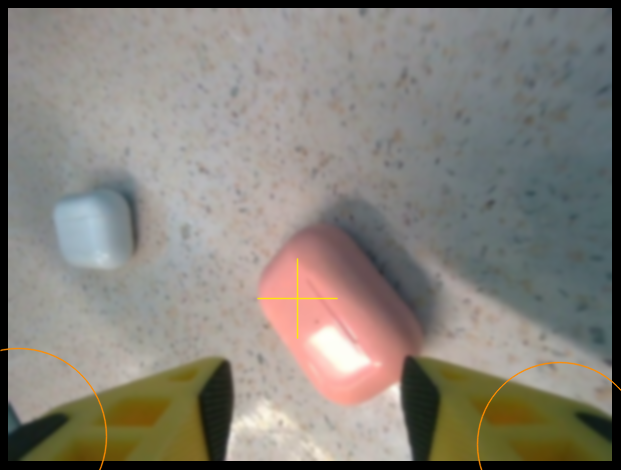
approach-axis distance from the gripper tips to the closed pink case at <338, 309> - 2.6 cm.
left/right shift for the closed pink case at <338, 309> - Right by 0.7 cm.
